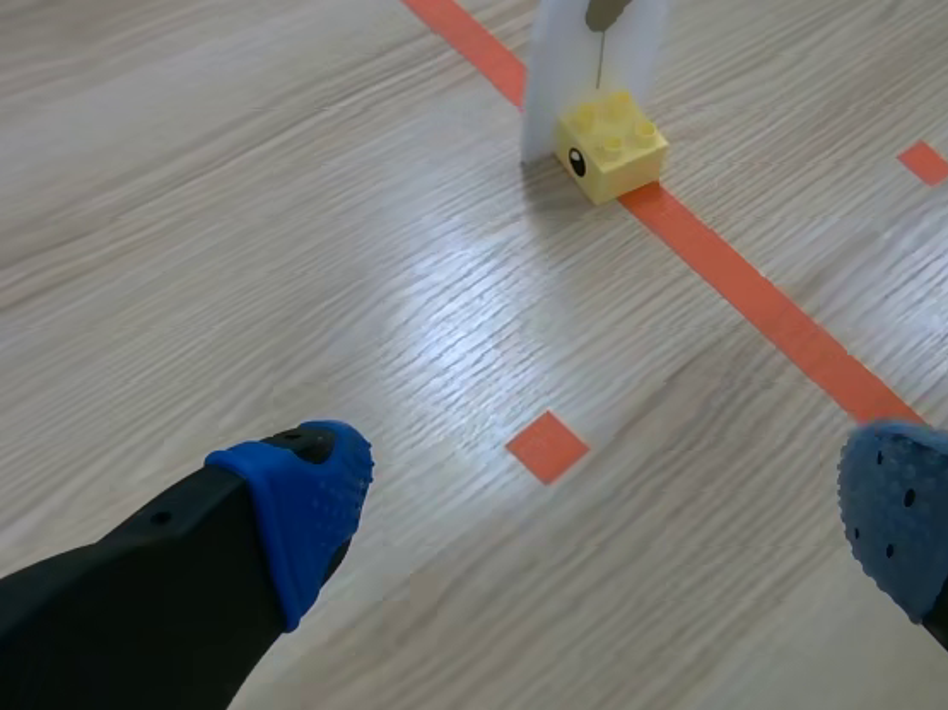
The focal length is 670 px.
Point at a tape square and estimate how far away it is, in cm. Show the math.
Location: (547, 448)
Edge pixels: (526, 427), (568, 469)
Size in pixels = √((568 - 526)² + (469 - 427)²) = 59 px
True size ≈ 2.0 cm
Depth = focal length · true size / size in pixels = 670 · 2.0 / 59 = 22.7 cm
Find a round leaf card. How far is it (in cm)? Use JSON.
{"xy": [573, 77], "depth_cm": 24.2}
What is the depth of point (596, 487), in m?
0.22
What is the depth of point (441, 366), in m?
0.23
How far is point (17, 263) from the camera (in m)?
0.24
